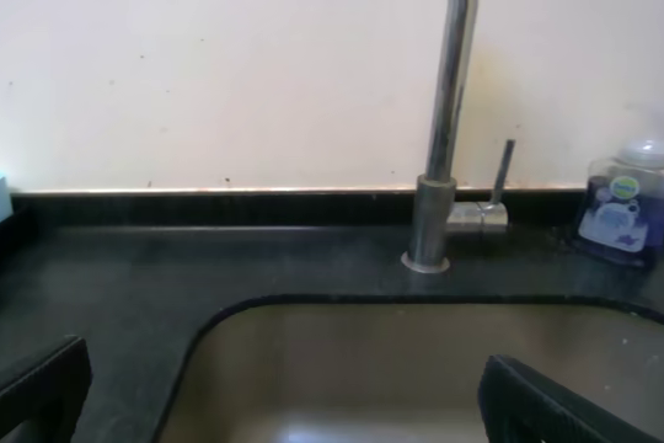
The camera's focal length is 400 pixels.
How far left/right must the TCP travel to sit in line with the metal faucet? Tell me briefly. I'd say 15.3 cm right.
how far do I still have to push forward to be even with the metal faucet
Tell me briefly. Still 29.7 cm.
